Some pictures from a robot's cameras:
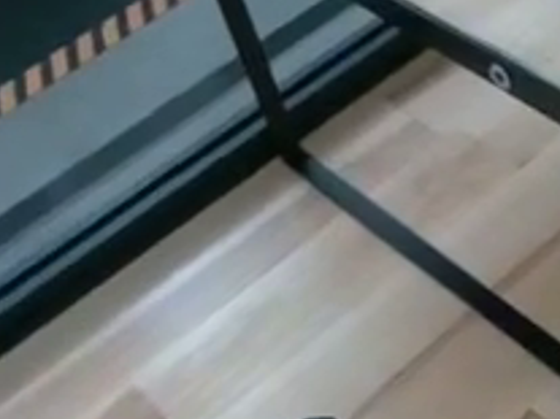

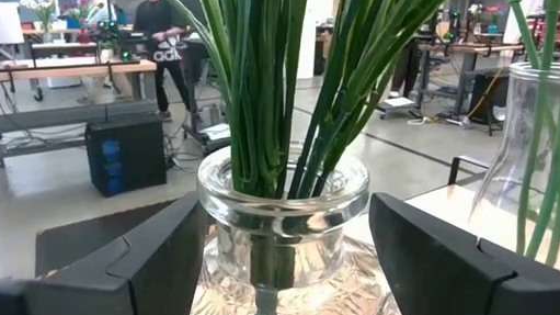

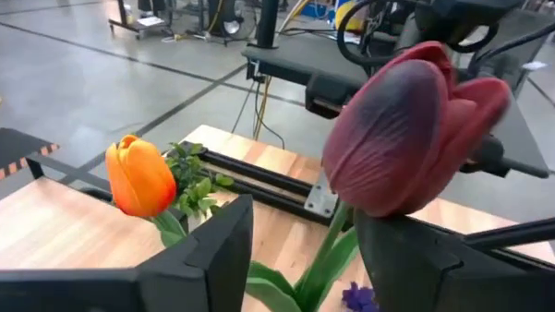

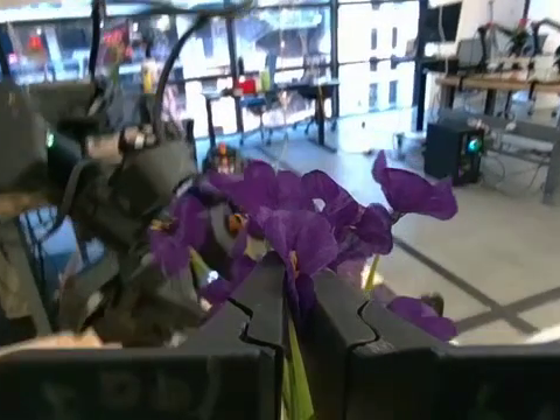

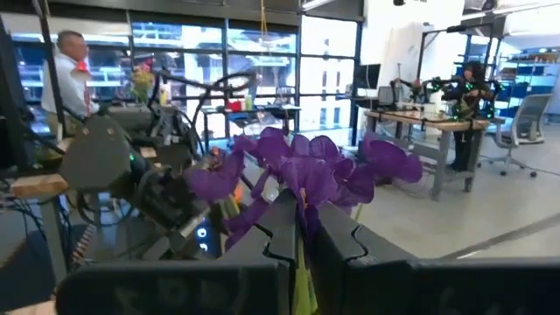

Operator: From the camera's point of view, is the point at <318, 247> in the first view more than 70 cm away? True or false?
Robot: false
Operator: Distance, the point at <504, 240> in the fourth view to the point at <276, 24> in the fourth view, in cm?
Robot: 343.7 cm
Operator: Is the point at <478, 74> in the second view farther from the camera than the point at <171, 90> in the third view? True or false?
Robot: true
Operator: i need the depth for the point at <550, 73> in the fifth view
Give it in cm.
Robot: 423.6 cm
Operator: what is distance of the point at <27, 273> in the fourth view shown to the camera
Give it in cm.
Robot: 131.6 cm
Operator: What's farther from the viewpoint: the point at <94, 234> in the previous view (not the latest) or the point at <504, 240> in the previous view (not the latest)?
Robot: the point at <504, 240> in the previous view (not the latest)
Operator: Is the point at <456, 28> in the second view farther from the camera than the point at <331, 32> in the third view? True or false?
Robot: true
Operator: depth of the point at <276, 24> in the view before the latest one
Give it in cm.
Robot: 444.9 cm
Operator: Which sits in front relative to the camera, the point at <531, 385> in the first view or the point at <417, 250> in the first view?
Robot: the point at <531, 385> in the first view
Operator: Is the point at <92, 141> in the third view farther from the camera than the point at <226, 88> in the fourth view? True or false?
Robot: false
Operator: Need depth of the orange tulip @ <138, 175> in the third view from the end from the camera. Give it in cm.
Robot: 15.3 cm
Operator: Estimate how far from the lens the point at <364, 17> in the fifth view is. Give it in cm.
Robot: 519.0 cm
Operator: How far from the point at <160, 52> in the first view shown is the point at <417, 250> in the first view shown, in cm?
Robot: 166.9 cm
